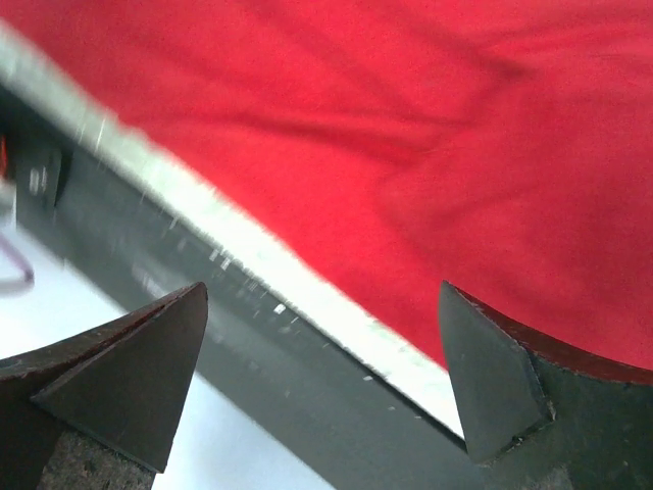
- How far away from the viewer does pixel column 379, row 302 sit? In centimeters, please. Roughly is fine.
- Roughly 25 cm from the viewpoint.
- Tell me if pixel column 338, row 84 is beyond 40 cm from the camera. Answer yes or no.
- No
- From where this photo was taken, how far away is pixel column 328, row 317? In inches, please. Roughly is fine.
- Its depth is about 11 in.
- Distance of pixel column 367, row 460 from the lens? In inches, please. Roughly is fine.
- About 12 in from the camera.
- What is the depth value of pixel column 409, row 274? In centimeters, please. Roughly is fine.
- 24 cm from the camera.
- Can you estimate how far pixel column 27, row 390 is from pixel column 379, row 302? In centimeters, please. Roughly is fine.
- 20 cm or so.
